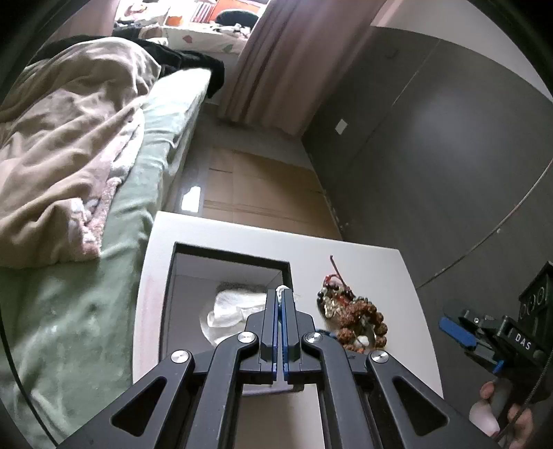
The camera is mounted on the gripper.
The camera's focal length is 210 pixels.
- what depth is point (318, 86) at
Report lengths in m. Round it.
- 1.22 m
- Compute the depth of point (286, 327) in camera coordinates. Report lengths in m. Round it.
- 0.09 m
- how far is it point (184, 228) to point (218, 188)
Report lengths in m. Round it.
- 0.75 m
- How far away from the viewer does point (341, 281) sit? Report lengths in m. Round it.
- 0.28 m
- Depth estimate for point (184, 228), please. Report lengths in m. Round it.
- 0.23 m
